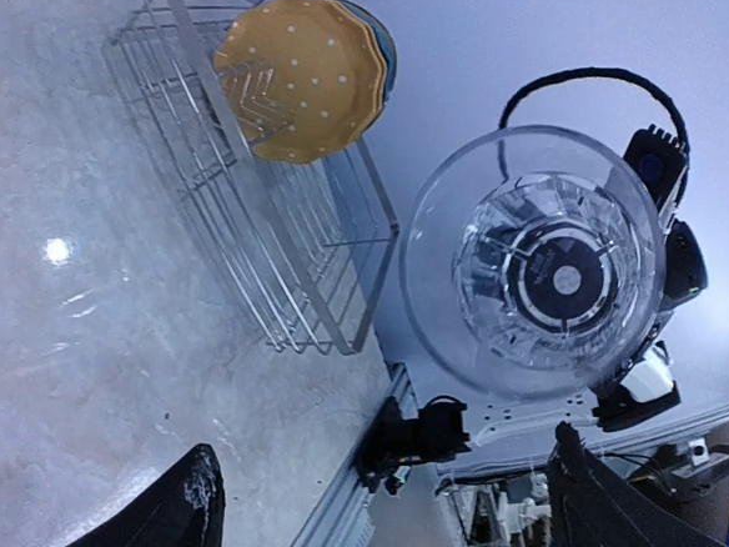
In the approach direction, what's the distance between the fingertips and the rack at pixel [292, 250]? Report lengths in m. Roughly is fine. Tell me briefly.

0.27 m more.

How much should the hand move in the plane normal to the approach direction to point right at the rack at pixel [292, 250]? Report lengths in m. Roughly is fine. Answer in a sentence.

It's 0.07 m left and 0.08 m down in the gripper's frame.

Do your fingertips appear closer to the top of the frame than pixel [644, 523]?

Yes.

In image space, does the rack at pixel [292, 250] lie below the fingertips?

No.

